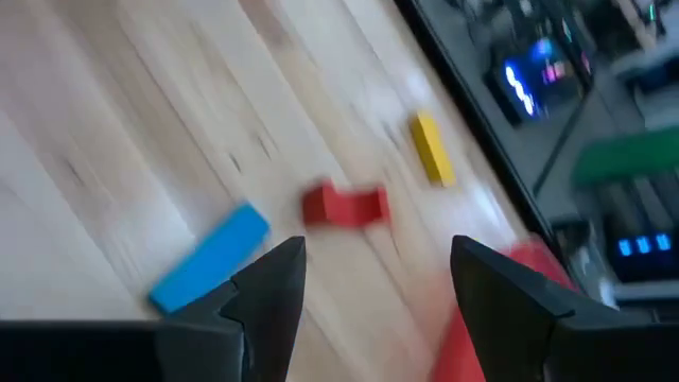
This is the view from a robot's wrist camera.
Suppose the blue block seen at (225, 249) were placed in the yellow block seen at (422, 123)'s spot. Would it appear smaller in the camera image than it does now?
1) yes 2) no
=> 1)
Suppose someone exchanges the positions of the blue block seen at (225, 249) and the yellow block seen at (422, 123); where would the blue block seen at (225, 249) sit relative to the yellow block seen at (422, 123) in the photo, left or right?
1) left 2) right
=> 2)
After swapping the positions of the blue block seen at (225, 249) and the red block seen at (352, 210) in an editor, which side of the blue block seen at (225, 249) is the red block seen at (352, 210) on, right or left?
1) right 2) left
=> 2)
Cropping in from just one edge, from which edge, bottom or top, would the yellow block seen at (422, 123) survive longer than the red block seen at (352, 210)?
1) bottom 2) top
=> 1)
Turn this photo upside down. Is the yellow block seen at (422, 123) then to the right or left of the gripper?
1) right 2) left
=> 2)
